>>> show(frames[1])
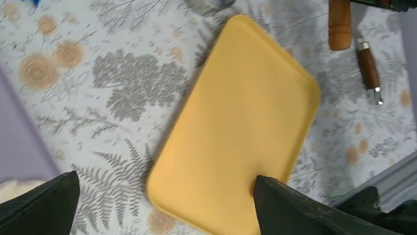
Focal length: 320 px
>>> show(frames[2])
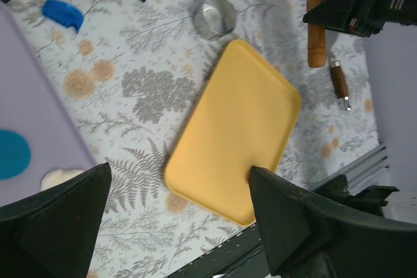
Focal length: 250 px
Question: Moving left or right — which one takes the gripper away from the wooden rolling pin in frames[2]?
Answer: left

